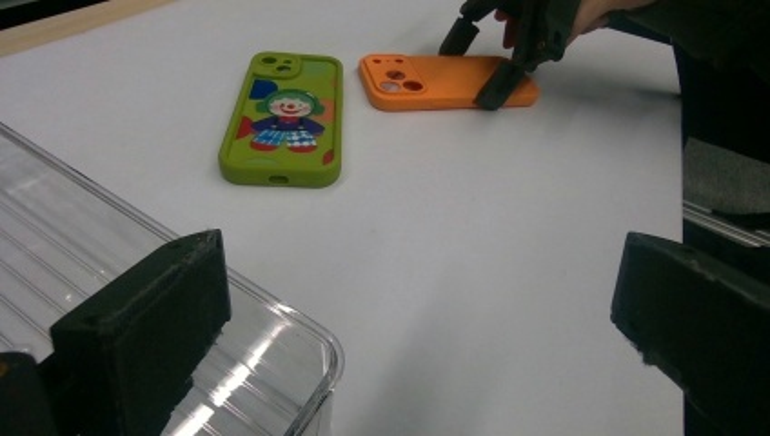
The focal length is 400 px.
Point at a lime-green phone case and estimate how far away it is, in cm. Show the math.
Position in the image: (278, 149)
Endpoints: (230, 118), (339, 121)
Apparent span = sqrt((339 - 230)**2 + (121 - 118)**2) = 109 px
Actual span ~ 7.3 cm
Depth = focal length * actual span / apparent span = 400 * 7.3 / 109 = 26.8 cm
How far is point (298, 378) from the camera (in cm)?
17.0
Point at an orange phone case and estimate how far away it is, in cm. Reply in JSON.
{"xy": [409, 82], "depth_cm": 32.9}
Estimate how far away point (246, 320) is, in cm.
18.4
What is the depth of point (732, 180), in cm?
127.3
